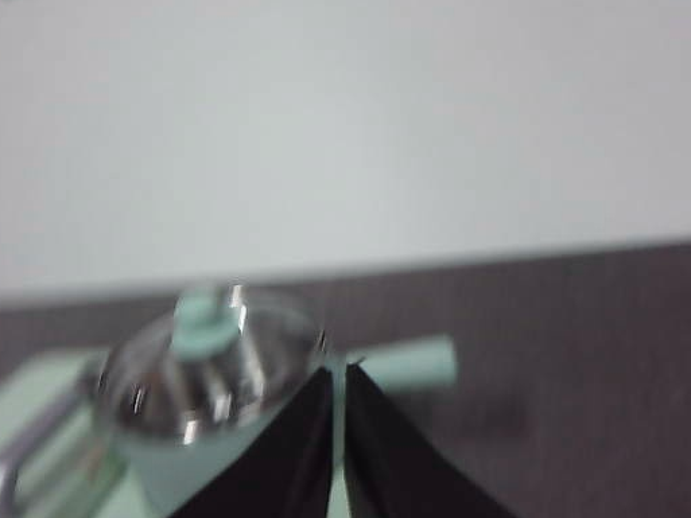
Can you tell me which is farther away, pixel (35, 20) or the steamer at (183, 452)?
pixel (35, 20)

Does pixel (195, 128) fall at a range of less than 2000 mm from the camera? Answer yes or no.
Yes

Pixel (474, 432) from pixel (354, 185), distance? I need it in mm. A rough figure will do. Number only.
373

Which of pixel (354, 185) or pixel (384, 490) is the shorter distance from the camera?
pixel (384, 490)

i need the depth for pixel (629, 440)
I need it in mm. A rough figure will do. Number only.
465

Give me the difference in range between pixel (112, 229) and pixel (474, 432), the first being farther. I need it in mm. A rough figure will do. Number only.
376

